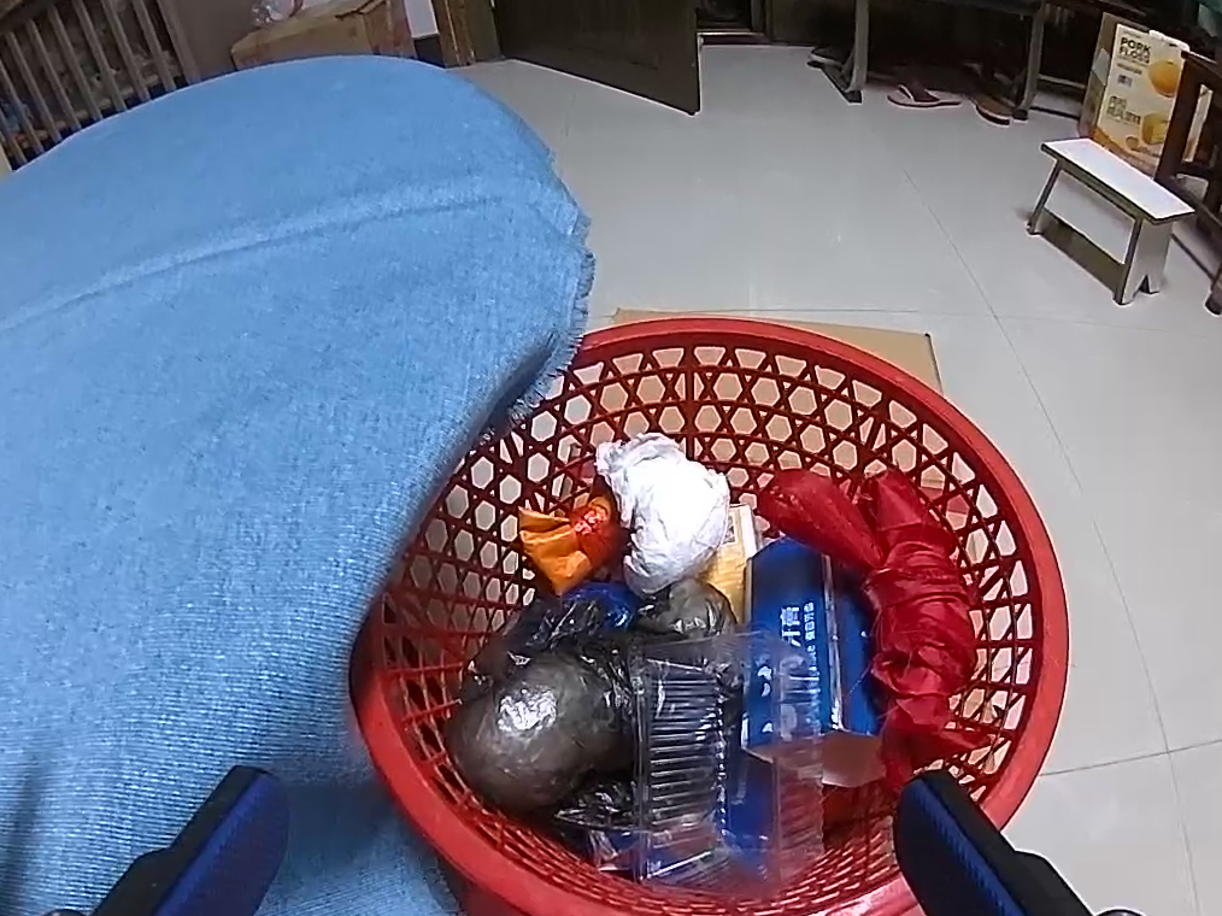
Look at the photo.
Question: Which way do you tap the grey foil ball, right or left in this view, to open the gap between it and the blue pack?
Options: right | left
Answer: left

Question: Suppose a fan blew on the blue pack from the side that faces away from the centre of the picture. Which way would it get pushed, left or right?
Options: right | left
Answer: left

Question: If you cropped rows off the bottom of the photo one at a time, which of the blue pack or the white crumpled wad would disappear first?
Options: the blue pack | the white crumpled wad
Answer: the blue pack

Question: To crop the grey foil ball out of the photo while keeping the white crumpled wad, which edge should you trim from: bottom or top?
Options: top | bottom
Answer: bottom

